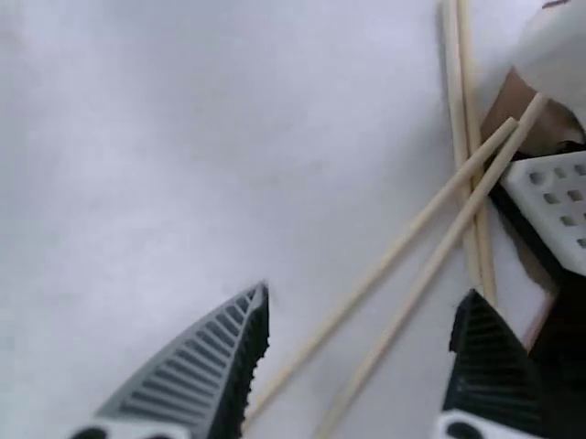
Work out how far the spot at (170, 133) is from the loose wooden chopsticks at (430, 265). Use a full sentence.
The segment joining the spot at (170, 133) and the loose wooden chopsticks at (430, 265) has a length of 13.1 cm.
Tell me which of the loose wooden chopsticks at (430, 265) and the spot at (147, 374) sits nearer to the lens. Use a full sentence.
Between the spot at (147, 374) and the loose wooden chopsticks at (430, 265), the nearer to the camera turns out to be the spot at (147, 374).
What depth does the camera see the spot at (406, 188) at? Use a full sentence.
The camera sees the spot at (406, 188) at a depth of 18.0 cm.
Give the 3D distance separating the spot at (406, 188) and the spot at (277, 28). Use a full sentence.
In the real scene, the spot at (406, 188) and the spot at (277, 28) are separated by 9.0 cm, point to point.
